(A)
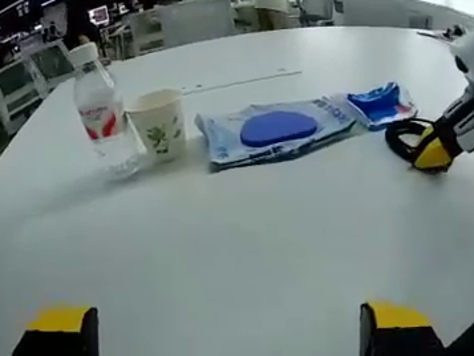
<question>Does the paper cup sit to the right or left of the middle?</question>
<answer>Left.</answer>
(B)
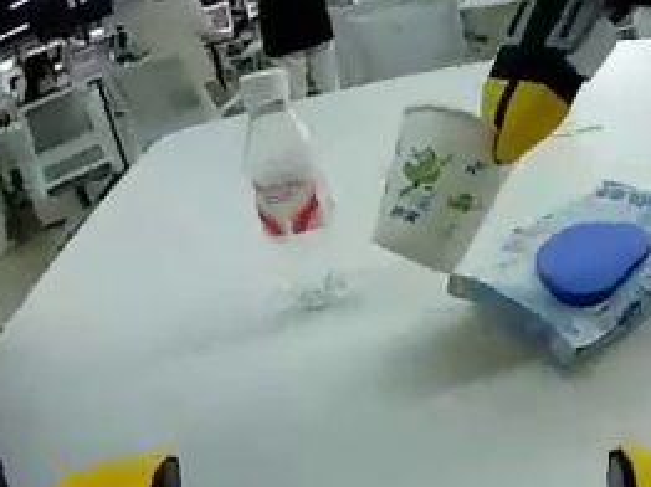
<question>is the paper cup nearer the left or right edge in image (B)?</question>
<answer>Right.</answer>
